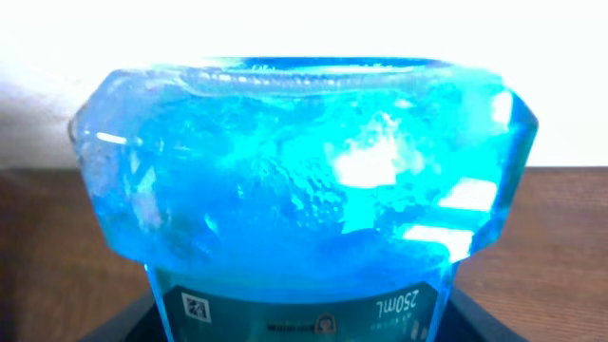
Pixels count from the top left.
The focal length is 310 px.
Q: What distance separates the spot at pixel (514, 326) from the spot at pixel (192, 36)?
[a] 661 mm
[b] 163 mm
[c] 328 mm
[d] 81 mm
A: [c]
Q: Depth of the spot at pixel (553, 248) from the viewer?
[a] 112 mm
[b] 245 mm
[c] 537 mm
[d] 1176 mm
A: [b]
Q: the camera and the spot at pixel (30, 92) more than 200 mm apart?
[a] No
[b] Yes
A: [b]
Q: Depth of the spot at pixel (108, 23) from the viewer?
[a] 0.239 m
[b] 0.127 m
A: [a]
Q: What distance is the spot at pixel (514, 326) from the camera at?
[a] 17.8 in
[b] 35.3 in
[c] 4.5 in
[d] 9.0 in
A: [d]
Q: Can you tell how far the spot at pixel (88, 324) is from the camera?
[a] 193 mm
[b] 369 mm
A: [b]
